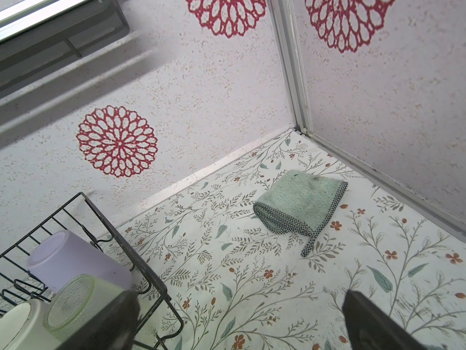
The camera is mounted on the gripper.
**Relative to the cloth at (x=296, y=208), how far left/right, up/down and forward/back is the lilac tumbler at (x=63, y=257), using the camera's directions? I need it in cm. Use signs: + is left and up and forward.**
(+34.0, -5.4, -7.8)

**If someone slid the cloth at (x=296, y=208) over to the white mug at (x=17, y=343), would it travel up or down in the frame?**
down

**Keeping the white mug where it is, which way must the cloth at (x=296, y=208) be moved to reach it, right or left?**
left

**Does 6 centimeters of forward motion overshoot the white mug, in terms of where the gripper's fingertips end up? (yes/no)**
no

